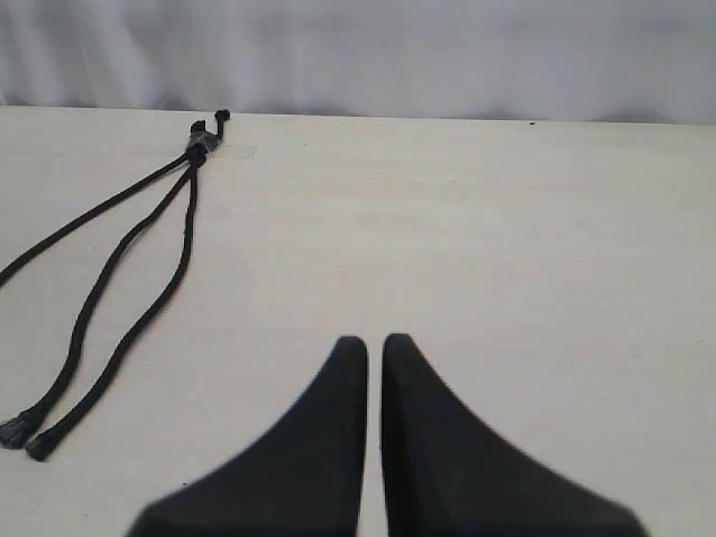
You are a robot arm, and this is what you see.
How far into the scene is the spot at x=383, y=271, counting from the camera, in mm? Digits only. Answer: 442
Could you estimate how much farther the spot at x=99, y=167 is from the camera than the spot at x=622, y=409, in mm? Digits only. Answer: 251
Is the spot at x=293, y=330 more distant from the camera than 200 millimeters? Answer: Yes.
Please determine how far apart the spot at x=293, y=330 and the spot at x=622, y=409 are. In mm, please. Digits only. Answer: 214
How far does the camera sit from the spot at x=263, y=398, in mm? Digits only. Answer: 345
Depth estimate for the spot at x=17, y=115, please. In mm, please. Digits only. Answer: 704
